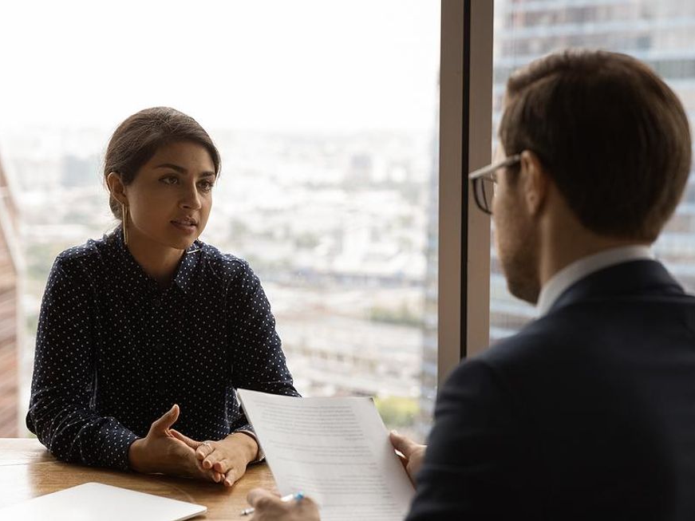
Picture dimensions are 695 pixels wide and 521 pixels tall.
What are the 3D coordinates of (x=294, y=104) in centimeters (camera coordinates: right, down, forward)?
(-15, -43, 245)

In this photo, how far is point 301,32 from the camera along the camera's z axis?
95.8 inches

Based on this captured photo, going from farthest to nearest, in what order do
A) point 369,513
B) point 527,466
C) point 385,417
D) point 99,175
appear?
point 385,417
point 99,175
point 369,513
point 527,466

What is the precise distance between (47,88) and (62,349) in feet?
3.51

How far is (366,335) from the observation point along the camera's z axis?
2.53 metres

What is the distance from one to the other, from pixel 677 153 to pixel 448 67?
1236 millimetres

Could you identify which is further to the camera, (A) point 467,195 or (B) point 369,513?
(A) point 467,195

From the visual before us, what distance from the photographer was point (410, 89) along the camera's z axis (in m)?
2.37

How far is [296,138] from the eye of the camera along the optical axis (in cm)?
248

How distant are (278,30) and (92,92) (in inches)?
23.1

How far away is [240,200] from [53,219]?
620 mm

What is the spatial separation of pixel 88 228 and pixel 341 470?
153 cm

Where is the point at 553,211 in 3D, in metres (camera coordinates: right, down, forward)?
(0.24, -0.06, 1.04)

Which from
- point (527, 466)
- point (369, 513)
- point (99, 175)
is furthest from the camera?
point (99, 175)

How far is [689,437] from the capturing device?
3.10 ft

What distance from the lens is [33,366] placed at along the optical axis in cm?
187

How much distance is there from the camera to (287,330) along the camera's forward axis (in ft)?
8.38

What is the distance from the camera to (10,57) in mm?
2658

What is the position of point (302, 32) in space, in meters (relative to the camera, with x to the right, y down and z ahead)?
(-0.12, -0.63, 2.43)

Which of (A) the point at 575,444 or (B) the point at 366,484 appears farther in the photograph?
(B) the point at 366,484

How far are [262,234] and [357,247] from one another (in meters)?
0.27

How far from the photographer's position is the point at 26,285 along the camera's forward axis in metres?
2.87

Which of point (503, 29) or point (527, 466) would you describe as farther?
point (503, 29)
